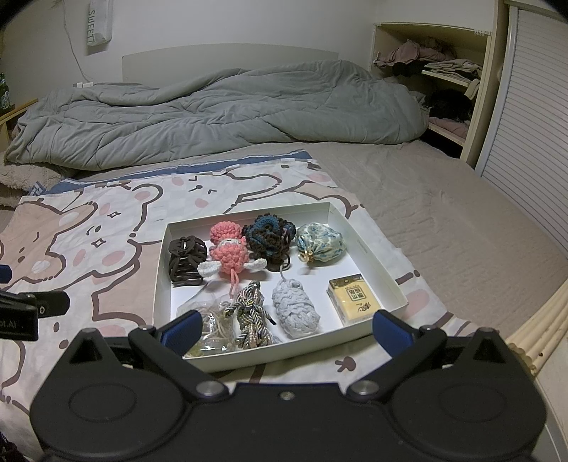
[INFO] estimated depth of the rumpled grey duvet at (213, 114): 862 millimetres
[INFO] the blue-green pouch real width: 81 millimetres
[INFO] nearer item, the yellow packet vs the white tray: the yellow packet
[INFO] sensor-to-pink crochet doll distance: 385 millimetres
